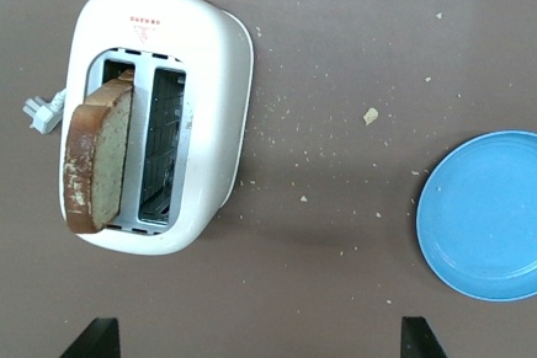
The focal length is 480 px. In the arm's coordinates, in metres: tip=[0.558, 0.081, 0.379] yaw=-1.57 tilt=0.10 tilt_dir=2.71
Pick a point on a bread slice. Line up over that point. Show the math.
Bread slice: pixel (95, 153)
Going straight down, the gripper lands at: (298, 139)
Gap right in the picture ≈ -0.129 m
Gap up in the picture ≈ 0.031 m (measured in the arm's xy plane; from this camera angle, the point appears below the landing spot)
Picture right, in the arm's axes = (cos(yaw), sin(yaw)) = (cos(-1.57), sin(-1.57)) = (0.001, -1.000)
Picture up, in the arm's axes = (-sin(yaw), cos(yaw)) = (1.000, 0.001)
Move = gap right × picture right + gap up × picture up = -0.129 × (0.001, -1.000) + 0.031 × (1.000, 0.001) = (0.031, 0.129) m
Goal = tip + move = (0.558, 0.081) + (0.031, 0.129) = (0.589, 0.210) m
Distance to move = √(0.031² + 0.129²) = 0.133 m
Lined up before moving (within 0.02 m)? 0.133 ≥ 0.02, so no
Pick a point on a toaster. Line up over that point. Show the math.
Toaster: pixel (180, 49)
Going straight down, the gripper lands at: (298, 139)
Gap right in the picture ≈ -0.085 m
Gap up in the picture ≈ 0.099 m
Picture right, in the arm's axes = (cos(yaw), sin(yaw)) = (cos(-1.57), sin(-1.57)) = (0.001, -1.000)
Picture up, in the arm's axes = (-sin(yaw), cos(yaw)) = (1.000, 0.001)
Move = gap right × picture right + gap up × picture up = -0.085 × (0.001, -1.000) + 0.099 × (1.000, 0.001) = (0.099, 0.085) m
Goal = tip + move = (0.558, 0.081) + (0.099, 0.085) = (0.657, 0.166) m
Distance to move = √(0.099² + 0.085²) = 0.130 m
Lined up before moving (within 0.02 m)? 0.130 ≥ 0.02, so no
